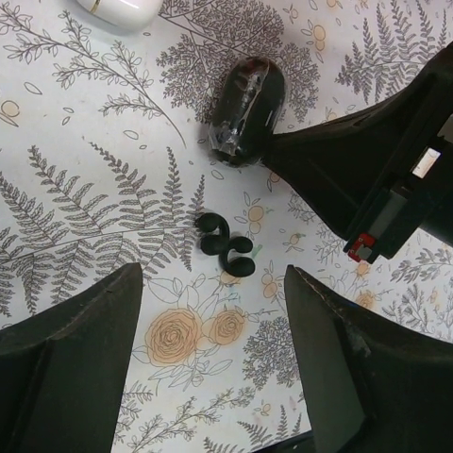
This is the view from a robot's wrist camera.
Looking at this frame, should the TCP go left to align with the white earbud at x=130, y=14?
Yep.
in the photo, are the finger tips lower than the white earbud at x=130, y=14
Yep.
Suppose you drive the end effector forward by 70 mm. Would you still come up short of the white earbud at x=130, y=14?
Yep.
